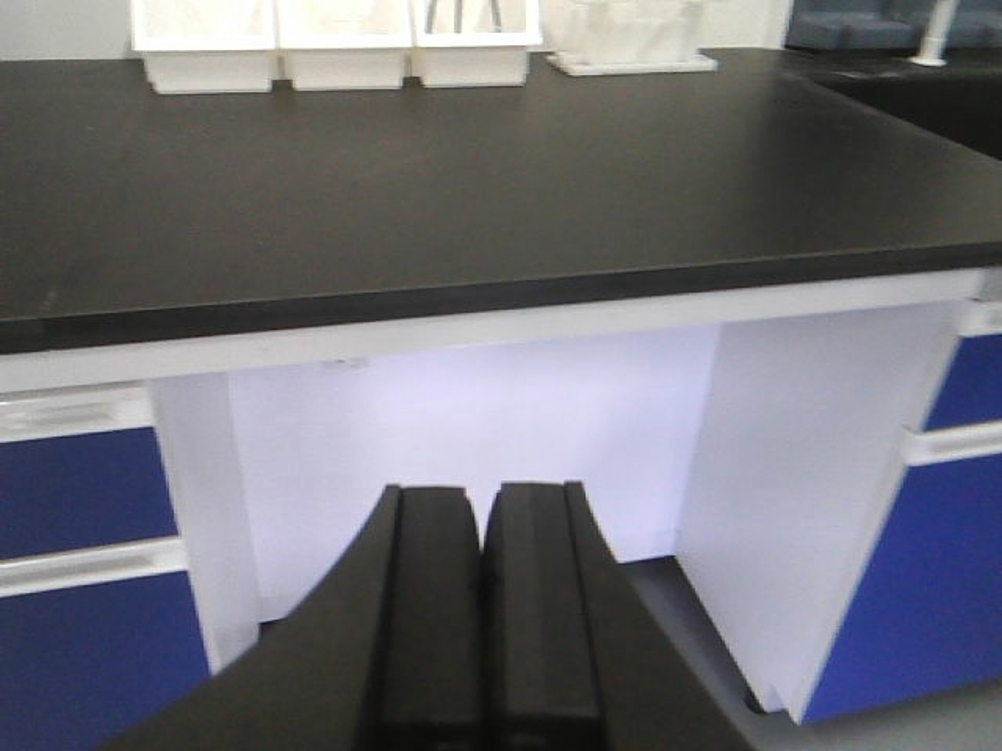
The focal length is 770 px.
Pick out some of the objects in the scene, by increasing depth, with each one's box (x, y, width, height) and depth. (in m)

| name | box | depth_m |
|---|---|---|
| blue drawer cabinet | [0, 427, 177, 132] | 0.568 |
| blue drawer cabinet | [0, 573, 208, 178] | 0.659 |
| blue drawer cabinet | [925, 335, 77, 95] | 0.720 |
| white plastic bin | [132, 0, 145, 94] | 0.878 |
| blue drawer cabinet | [803, 455, 199, 266] | 0.905 |
| white plastic bin | [277, 0, 135, 91] | 0.910 |
| white plastic bin | [412, 0, 130, 88] | 0.943 |
| white plastic bin | [550, 0, 167, 75] | 1.067 |

